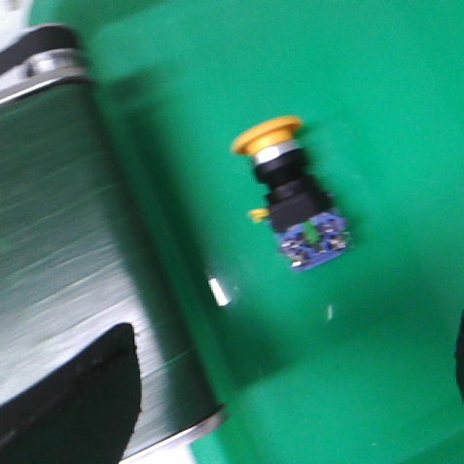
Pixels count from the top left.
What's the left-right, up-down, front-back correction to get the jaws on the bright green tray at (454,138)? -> 8.9 centimeters right, 1.9 centimeters up, 17.9 centimeters forward
